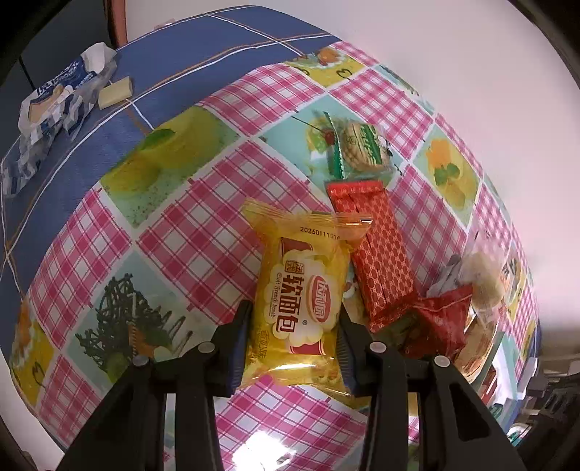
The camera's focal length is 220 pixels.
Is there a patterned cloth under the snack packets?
Yes, there is.
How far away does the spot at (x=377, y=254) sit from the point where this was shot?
about 168 millimetres
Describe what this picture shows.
A black gripper reaches toward a shiny yellow snack packet on a pink checked, patterned cloth, with several other wrapped items lying nearby.
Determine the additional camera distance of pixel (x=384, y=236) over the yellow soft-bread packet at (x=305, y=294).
about 82 millimetres
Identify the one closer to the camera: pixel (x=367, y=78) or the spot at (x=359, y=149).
the spot at (x=359, y=149)
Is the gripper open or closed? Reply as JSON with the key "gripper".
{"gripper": "open"}
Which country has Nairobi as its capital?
Kenya
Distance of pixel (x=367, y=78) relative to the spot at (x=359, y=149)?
about 172 millimetres
